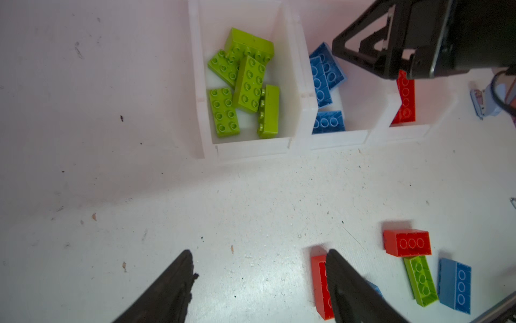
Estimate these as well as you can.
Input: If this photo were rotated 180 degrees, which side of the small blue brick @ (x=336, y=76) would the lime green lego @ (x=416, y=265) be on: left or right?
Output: left
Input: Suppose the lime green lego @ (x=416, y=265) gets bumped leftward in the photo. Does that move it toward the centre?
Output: yes
